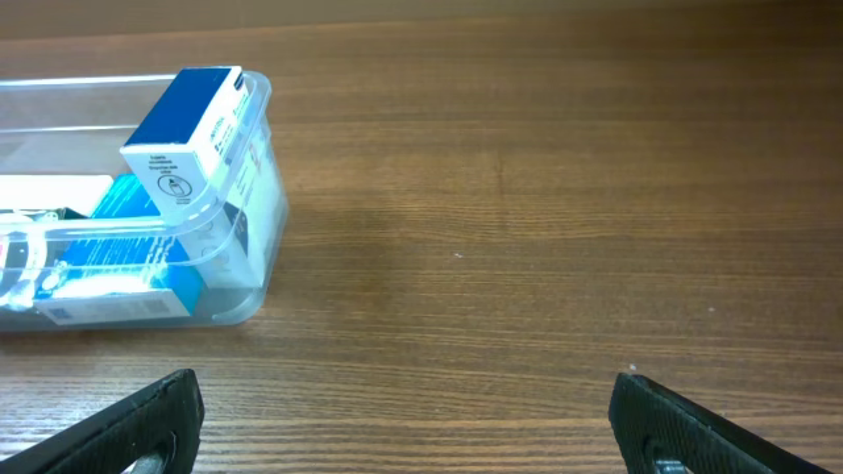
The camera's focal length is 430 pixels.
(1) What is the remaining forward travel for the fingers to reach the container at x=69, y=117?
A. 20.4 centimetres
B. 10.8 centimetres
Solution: A
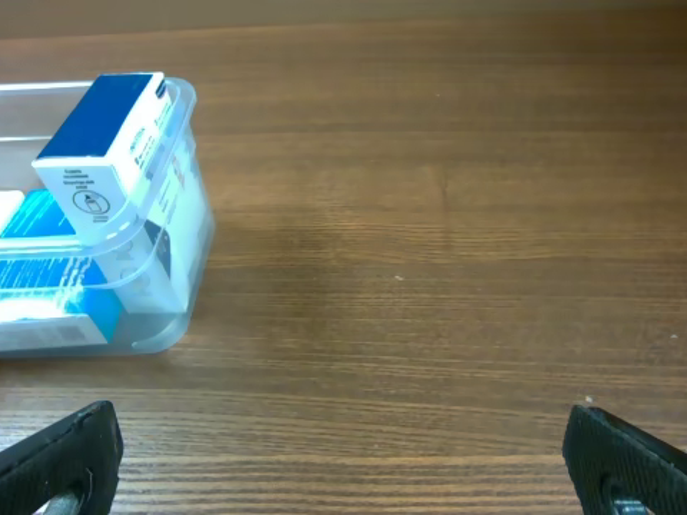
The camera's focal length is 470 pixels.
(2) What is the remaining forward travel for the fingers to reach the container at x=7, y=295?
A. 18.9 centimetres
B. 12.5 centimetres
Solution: B
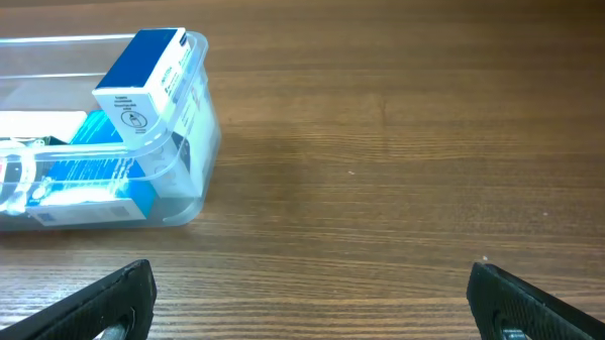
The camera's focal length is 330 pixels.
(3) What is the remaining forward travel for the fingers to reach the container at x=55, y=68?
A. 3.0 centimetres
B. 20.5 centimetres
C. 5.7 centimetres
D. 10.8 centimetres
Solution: B
